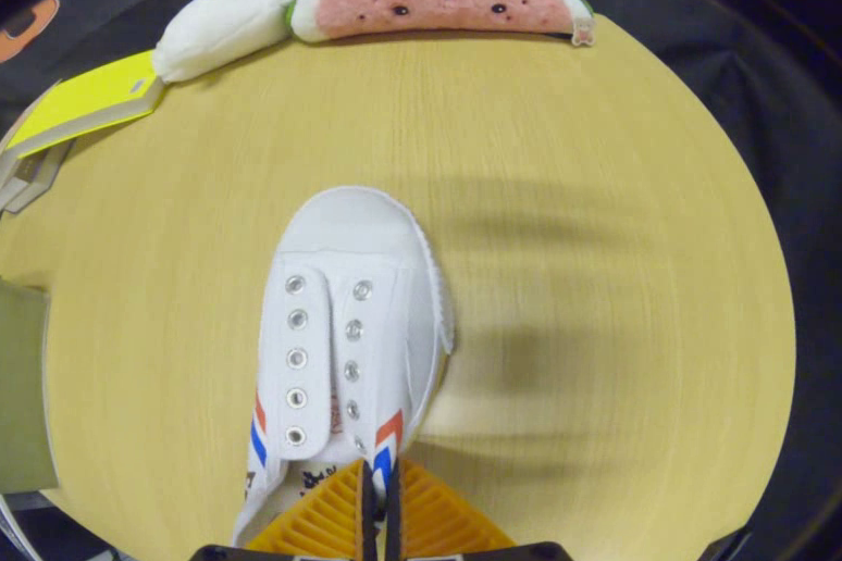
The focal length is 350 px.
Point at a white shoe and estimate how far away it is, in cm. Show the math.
Pixel: (355, 308)
Endpoints: (259, 361), (437, 383)
Apparent size = √((437 − 259)² + (383 − 361)²) = 179 px
True size ≈ 7.5 cm
Distance from the camera = focal length × true size / apparent size = 350 × 7.5 / 179 = 14.7 cm
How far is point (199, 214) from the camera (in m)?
0.208
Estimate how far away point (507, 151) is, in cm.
17.1
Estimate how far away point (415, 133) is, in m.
0.185
